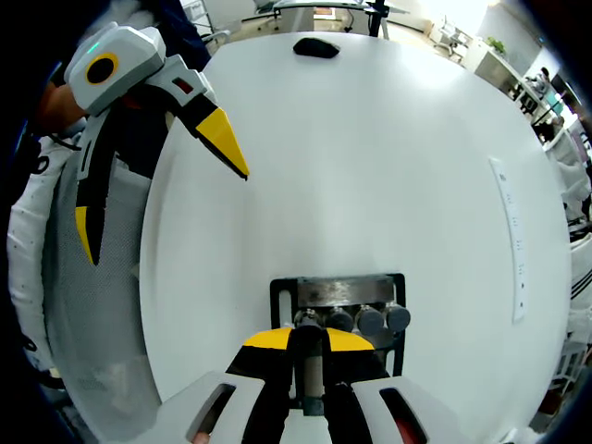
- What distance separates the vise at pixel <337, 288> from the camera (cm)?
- 14.7 cm
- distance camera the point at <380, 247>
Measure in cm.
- 19.7 cm
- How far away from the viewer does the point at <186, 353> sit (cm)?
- 17.7 cm
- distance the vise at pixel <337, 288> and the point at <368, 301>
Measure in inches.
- 1.1 in
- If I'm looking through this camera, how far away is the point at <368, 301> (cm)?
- 14.3 cm
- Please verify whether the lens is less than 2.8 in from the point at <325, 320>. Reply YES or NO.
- NO
